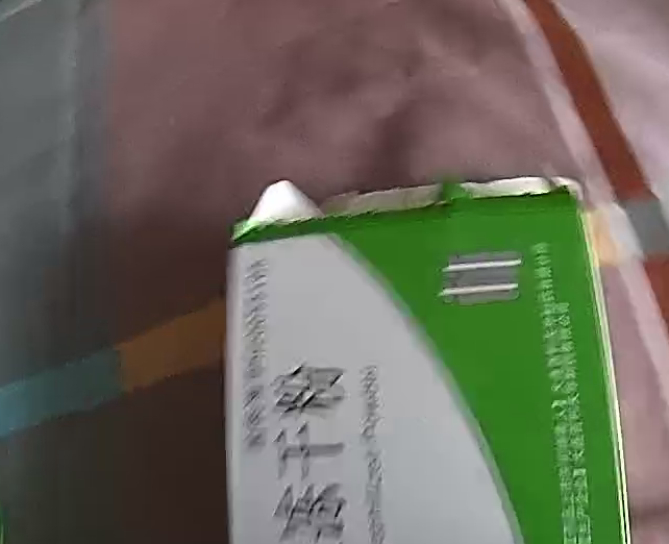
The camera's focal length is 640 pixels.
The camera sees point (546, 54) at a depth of 170 mm.
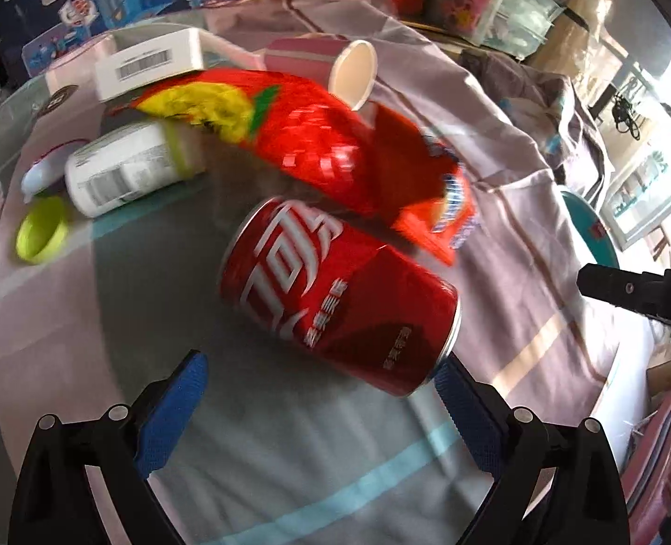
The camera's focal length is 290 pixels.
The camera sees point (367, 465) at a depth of 119 mm.
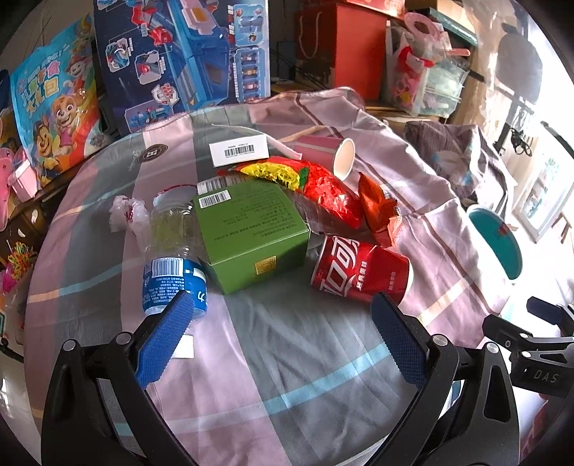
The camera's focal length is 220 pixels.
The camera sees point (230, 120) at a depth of 494 mm.
